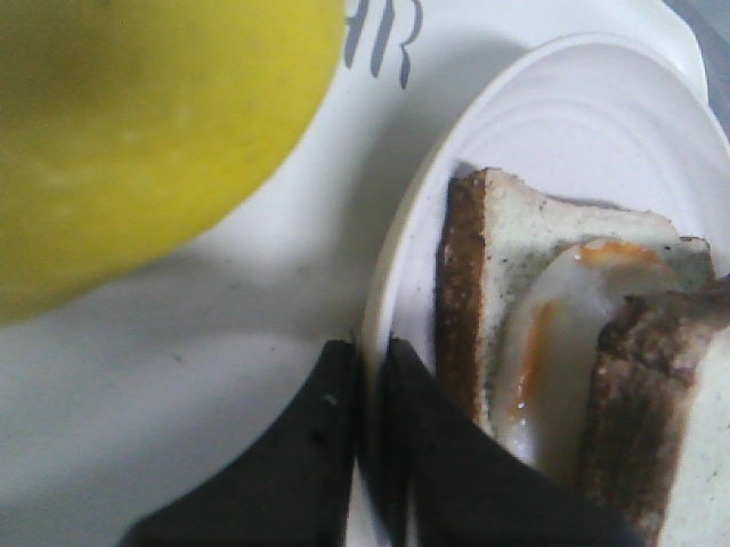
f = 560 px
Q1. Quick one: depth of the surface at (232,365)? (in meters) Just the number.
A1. 0.126

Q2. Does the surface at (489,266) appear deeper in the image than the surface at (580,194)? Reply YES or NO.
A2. NO

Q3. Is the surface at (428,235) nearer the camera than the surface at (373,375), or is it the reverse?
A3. surface at (373,375)

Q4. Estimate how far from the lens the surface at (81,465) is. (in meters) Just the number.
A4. 0.104

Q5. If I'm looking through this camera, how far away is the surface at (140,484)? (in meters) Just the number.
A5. 0.111

